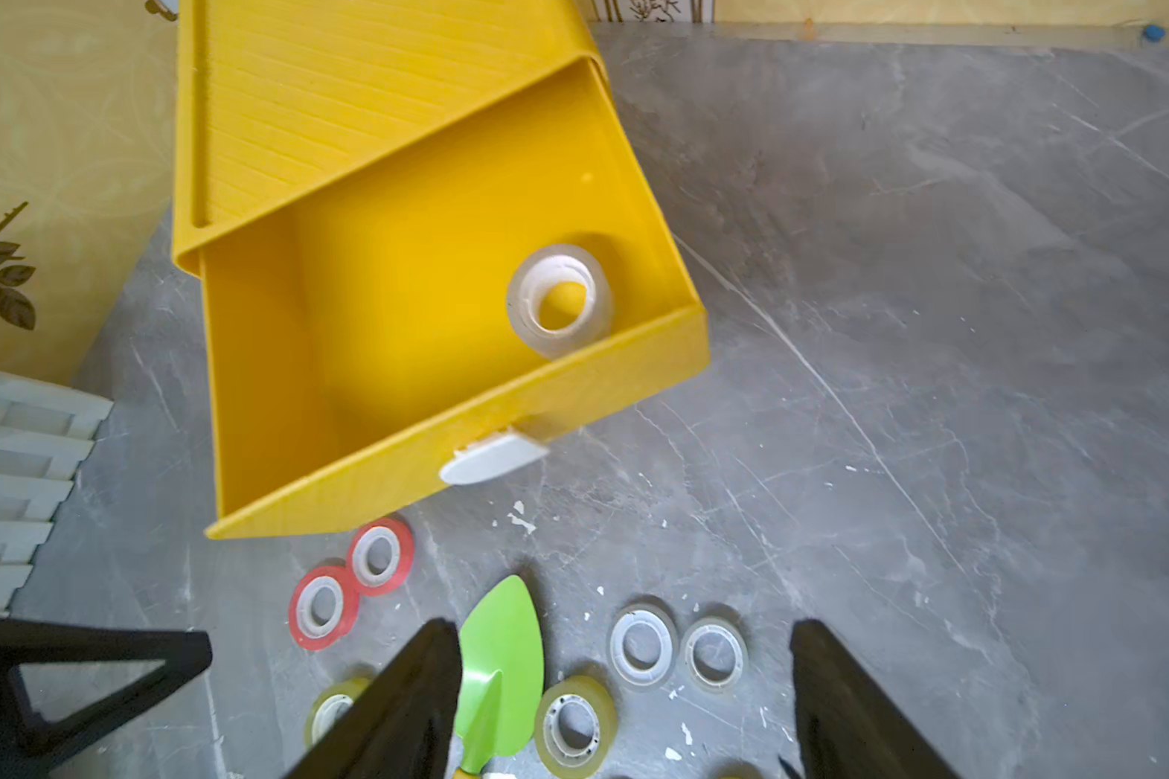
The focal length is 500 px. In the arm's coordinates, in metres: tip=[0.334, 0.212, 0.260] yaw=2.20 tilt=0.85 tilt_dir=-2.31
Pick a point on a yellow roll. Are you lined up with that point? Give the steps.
Yellow roll: pixel (571, 763)
Where the gripper would land if lowered straight down: (702, 586)
Offset right in the image ≈ -0.083 m
Offset up in the image ≈ -0.093 m
Image right, in the arm's axes = (cos(yaw), sin(yaw)) = (cos(2.20), sin(2.20)) = (-0.589, 0.808)
Image up, in the arm's axes = (-sin(yaw), cos(yaw)) = (-0.808, -0.589)
Move = offset right · image right + offset up · image up = -0.083 · (-0.589, 0.808) + (-0.093) · (-0.808, -0.589) = (0.124, -0.012) m
Goal = tip + move = (0.334, 0.212) + (0.124, -0.012) = (0.458, 0.200) m
Length of the move = √(0.124² + (-0.012)²) = 0.125 m
Lined up (within 0.02 m)? 0.125 ≥ 0.02, so no
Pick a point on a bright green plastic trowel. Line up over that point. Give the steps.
Bright green plastic trowel: pixel (502, 649)
Where the gripper would land if lowered straight down: (702, 586)
Offset right in the image ≈ -0.136 m
Offset up in the image ≈ -0.039 m
Image right, in the arm's axes = (cos(yaw), sin(yaw)) = (cos(2.20), sin(2.20)) = (-0.589, 0.808)
Image up, in the arm's axes = (-sin(yaw), cos(yaw)) = (-0.808, -0.589)
Move = offset right · image right + offset up · image up = -0.136 · (-0.589, 0.808) + (-0.039) · (-0.808, -0.589) = (0.112, -0.087) m
Goal = tip + move = (0.334, 0.212) + (0.112, -0.087) = (0.446, 0.125) m
Length of the move = √(0.112² + (-0.087)²) = 0.142 m
Lined up to begin with (within 0.02 m)? 0.142 ≥ 0.02, so no
